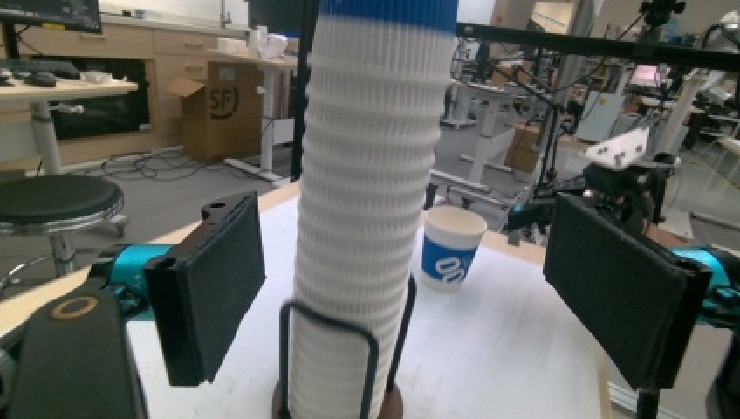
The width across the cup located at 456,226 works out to 6 cm.
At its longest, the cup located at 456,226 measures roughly 11 cm.
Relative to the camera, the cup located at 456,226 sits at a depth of 49 cm.
